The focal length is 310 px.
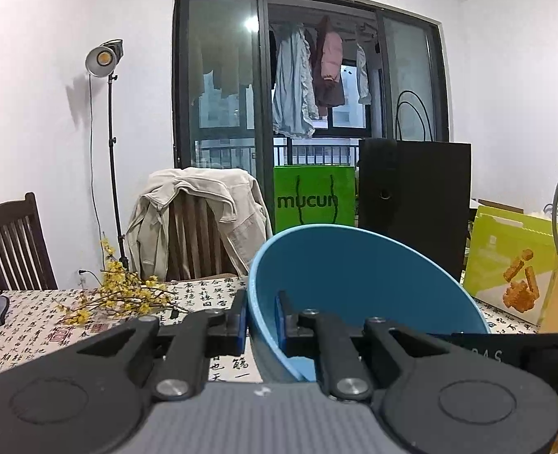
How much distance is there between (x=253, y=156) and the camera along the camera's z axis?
2.218 meters

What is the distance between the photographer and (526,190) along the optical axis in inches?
81.11

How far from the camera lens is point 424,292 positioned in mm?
202

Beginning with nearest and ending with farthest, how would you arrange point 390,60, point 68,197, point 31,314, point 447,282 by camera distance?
1. point 447,282
2. point 31,314
3. point 68,197
4. point 390,60

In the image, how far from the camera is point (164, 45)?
1734 millimetres

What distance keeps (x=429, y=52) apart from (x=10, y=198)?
334.5 cm

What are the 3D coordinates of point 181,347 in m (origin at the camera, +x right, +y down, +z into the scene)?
(-0.026, 0.033, 0.076)

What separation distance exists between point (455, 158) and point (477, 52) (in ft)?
9.306

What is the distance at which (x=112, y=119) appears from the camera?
1687 millimetres

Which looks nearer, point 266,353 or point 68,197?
point 266,353

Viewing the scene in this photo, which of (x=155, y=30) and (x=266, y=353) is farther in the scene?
(x=155, y=30)

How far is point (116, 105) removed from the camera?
66.42 inches

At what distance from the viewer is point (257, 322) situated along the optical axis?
4.62 inches

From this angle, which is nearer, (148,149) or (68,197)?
(68,197)

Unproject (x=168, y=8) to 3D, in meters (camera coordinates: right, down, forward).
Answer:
(-0.767, -1.558, 1.675)

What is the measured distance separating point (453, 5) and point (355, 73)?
1448 millimetres

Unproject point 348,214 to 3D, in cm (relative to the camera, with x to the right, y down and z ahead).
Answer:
(15.2, -2.8, 66.2)

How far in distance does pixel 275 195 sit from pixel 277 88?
8.002 feet

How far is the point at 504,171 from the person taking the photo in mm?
2266

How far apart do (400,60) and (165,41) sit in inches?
78.52

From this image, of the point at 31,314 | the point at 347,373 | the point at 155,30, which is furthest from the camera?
the point at 155,30

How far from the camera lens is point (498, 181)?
7.732 feet
